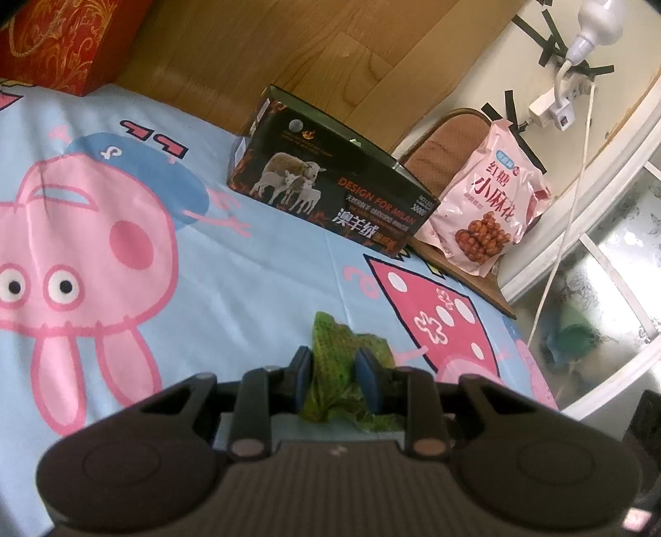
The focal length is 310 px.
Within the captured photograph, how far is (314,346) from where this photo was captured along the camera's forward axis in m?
0.156

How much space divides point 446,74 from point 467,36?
72 mm

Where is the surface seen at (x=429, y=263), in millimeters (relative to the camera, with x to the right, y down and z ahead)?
(128, -28, 416)

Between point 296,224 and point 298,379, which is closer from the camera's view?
point 298,379

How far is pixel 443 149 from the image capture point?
1.420 feet

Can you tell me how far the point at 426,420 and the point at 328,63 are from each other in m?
0.407

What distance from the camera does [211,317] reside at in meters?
0.146

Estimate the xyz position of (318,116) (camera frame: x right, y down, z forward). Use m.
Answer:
(-0.022, -0.188, 0.310)

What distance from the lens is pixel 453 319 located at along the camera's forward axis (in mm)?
331

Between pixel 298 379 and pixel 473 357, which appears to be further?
pixel 473 357

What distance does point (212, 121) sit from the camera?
32.5 cm

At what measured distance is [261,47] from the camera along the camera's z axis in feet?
0.955

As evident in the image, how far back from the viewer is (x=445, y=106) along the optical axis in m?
0.393

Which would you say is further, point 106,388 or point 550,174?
point 550,174

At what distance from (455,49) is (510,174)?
200mm

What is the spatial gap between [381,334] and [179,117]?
1.018ft

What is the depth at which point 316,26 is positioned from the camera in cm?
28.0
